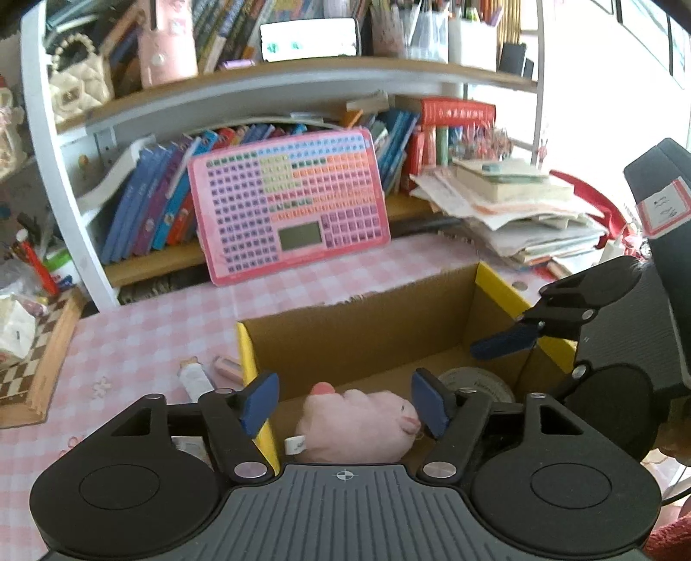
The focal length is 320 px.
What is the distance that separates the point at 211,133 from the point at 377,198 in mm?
313

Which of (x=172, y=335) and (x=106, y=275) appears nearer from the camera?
(x=172, y=335)

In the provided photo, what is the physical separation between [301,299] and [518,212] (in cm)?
36.9

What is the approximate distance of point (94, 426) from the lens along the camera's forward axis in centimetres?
28.2

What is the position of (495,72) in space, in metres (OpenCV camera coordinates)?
(0.289, -0.440, 0.465)

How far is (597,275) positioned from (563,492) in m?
0.16

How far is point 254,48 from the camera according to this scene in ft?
1.27

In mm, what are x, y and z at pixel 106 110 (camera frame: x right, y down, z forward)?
(-345, -271, 306)

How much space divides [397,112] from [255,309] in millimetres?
475

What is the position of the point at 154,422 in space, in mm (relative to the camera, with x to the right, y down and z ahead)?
(-51, 33, 70)

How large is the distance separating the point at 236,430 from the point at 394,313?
238 millimetres

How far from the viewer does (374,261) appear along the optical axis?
53.4 cm

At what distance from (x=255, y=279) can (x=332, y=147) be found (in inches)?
10.11

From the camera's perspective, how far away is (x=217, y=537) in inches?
1.59

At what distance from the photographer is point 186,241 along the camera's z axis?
54.3 centimetres

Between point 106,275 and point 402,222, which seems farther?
point 402,222

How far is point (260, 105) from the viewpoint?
580 mm

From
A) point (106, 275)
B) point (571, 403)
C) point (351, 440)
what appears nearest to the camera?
point (571, 403)

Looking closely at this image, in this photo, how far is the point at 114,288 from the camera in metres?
0.48

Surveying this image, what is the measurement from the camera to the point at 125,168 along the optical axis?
0.39 metres

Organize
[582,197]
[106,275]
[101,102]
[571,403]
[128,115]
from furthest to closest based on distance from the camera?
1. [582,197]
2. [106,275]
3. [128,115]
4. [101,102]
5. [571,403]

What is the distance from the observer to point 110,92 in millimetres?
308

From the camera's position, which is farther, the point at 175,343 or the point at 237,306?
the point at 237,306
